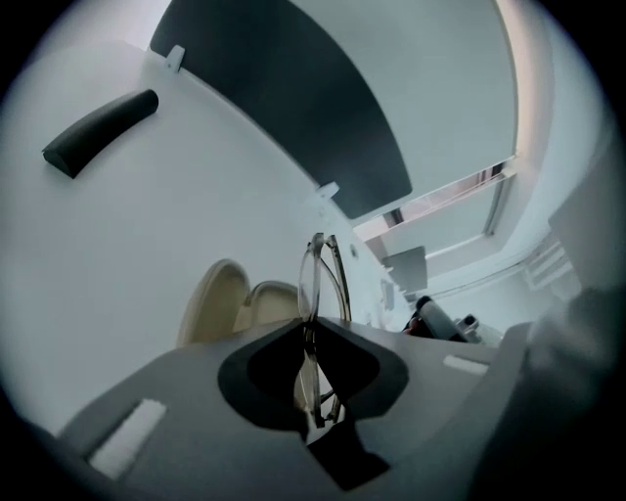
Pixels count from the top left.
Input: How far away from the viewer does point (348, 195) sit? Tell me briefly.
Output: 43.6 cm, roughly.
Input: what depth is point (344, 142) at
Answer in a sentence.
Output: I'd estimate 30.6 cm.
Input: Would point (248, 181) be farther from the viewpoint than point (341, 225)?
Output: no
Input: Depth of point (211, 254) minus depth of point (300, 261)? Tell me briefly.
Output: Roughly -12.3 cm.
